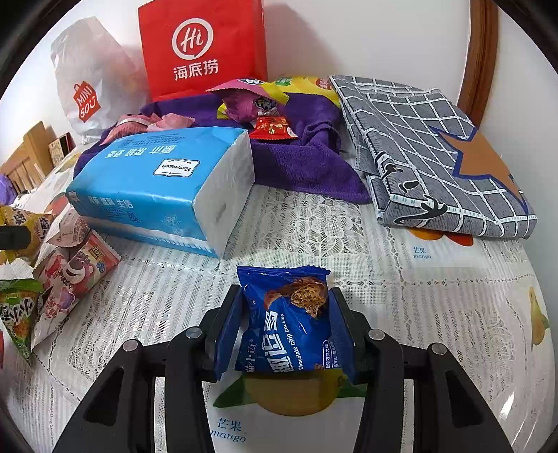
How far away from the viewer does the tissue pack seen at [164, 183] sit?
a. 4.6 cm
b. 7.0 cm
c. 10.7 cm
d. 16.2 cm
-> c
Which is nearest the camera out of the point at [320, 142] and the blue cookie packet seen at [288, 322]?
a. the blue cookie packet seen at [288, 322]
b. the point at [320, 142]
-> a
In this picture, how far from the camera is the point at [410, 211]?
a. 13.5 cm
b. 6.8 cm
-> a
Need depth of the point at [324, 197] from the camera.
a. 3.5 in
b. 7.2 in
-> b
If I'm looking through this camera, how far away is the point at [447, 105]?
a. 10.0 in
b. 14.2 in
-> a
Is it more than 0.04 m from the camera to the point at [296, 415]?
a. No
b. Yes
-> b
